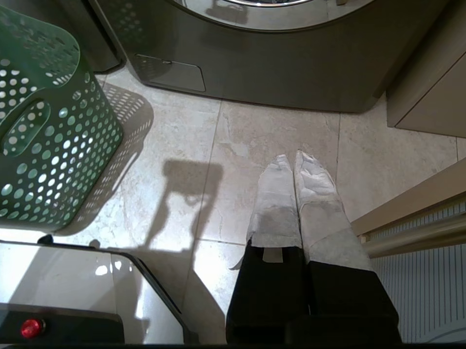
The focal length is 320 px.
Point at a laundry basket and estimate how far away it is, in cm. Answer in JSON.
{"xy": [38, 133], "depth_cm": 51.2}
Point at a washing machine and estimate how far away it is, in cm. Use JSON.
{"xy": [298, 54], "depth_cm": 63.9}
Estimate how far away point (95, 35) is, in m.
0.763
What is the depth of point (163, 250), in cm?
74.4
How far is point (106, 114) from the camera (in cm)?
68.4
